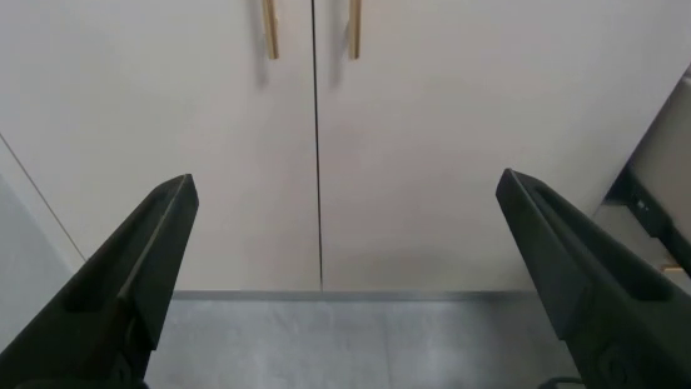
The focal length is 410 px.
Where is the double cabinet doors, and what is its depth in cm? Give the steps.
Location: (321, 124)
Edges: (0, 132), (644, 132)
Size in the image = 644 - 0 = 644 px
Actual size: about 69.7 cm
Distance from the camera = focal length * actual size / size in the image = 410 * 69.7 / 644 = 44.4 cm
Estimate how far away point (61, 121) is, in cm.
41.9
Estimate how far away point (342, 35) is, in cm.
36.0
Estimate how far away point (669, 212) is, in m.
0.472
